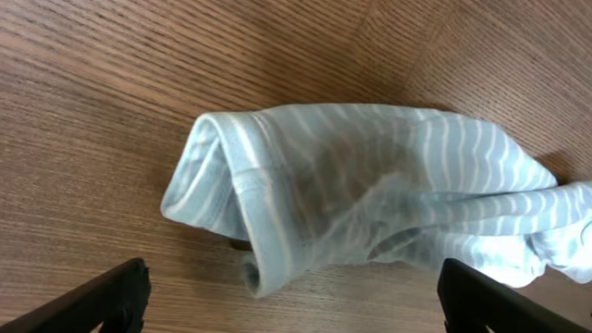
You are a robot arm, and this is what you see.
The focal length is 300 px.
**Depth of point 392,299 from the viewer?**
Maybe 221 millimeters.

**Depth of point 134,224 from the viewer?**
Maybe 143 millimeters.

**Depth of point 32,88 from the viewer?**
Maybe 110 millimeters.

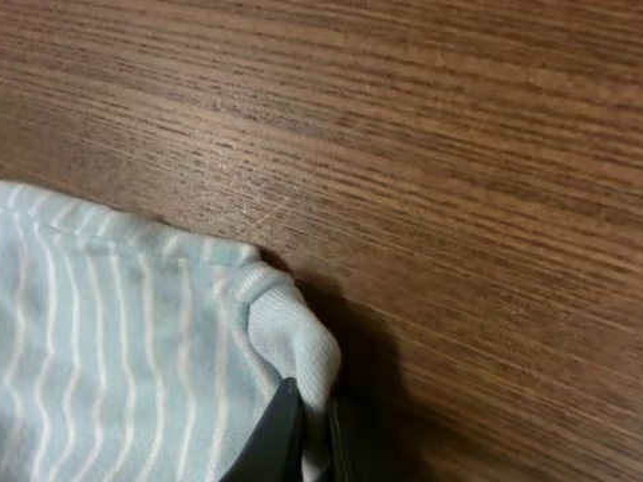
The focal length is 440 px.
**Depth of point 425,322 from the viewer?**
Maybe 95 millimeters.

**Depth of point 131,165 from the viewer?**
Maybe 123 millimeters.

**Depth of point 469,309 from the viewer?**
Maybe 93 millimeters.

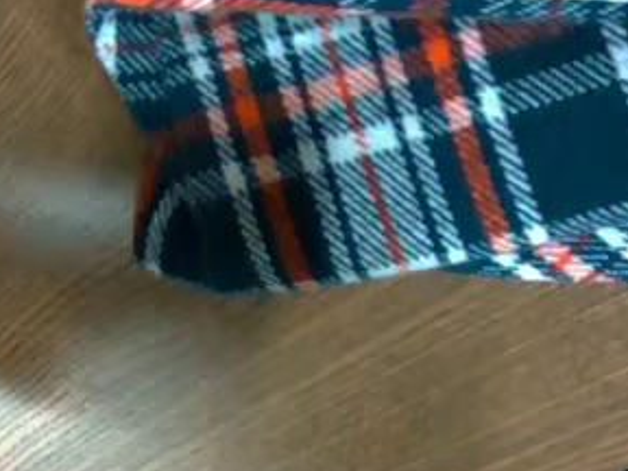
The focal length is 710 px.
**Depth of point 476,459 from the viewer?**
Maybe 181 millimeters.

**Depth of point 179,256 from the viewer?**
Maybe 149 millimeters.

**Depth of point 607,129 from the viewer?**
Maybe 122 millimeters.

